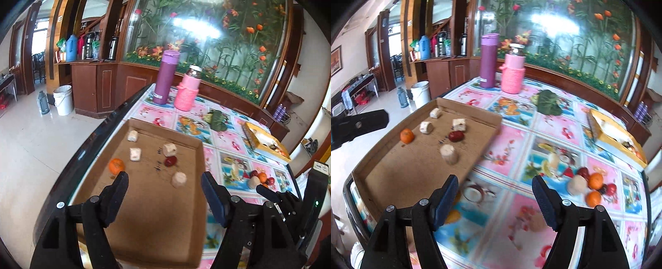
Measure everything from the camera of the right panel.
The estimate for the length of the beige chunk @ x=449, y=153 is 38 millimetres.
